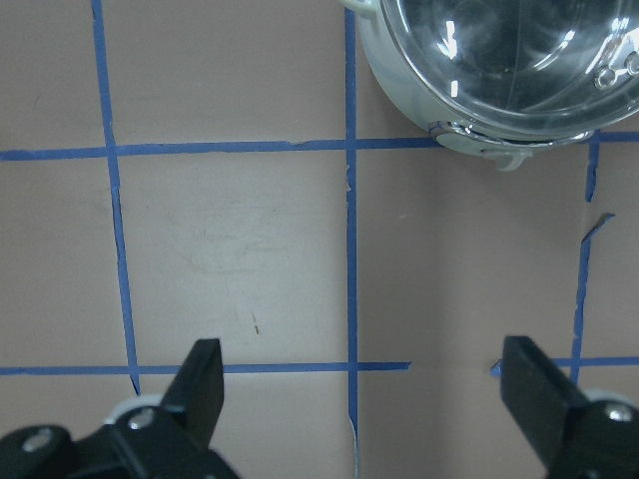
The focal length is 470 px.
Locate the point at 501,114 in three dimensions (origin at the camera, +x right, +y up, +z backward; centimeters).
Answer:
(12.3, 8.7, -32.9)

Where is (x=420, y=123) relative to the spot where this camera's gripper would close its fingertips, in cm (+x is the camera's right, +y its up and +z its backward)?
(6.8, 13.6, -23.7)

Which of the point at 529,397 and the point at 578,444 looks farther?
the point at 529,397

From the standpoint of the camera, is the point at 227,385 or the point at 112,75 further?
the point at 227,385

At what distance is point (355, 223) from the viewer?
474 mm

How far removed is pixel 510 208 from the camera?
0.470 m

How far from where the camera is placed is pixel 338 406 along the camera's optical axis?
51.1 centimetres

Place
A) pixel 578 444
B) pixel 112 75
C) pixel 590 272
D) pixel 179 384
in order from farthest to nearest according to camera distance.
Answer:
pixel 590 272 → pixel 112 75 → pixel 179 384 → pixel 578 444

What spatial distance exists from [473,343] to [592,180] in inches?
8.05

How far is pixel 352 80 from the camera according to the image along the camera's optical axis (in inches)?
17.70

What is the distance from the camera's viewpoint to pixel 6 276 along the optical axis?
1.601 ft

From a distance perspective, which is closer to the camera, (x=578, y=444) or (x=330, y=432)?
(x=578, y=444)

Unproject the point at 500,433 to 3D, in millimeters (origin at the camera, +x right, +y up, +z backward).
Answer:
(191, -217, -516)

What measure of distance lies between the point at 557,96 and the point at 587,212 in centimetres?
13.9

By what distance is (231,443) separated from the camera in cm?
52.2

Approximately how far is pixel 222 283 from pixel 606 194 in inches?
15.76

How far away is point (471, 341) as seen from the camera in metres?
0.496

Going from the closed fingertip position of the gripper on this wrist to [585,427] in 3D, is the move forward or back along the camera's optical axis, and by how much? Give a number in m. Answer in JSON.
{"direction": "back", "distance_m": 0.065}

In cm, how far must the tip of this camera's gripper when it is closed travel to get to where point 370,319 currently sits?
33.9

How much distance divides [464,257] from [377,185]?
0.117 metres

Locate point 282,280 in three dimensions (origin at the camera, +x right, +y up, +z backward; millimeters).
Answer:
(-47, -45, -486)

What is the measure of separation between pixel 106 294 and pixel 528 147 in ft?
1.402

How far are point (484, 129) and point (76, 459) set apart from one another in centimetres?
31.5

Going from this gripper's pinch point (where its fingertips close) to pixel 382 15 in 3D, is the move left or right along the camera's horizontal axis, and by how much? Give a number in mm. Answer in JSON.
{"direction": "right", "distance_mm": 26}

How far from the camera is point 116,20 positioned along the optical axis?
17.38 inches

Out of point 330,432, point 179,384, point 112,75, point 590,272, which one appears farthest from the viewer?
point 330,432

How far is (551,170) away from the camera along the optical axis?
1.518 feet
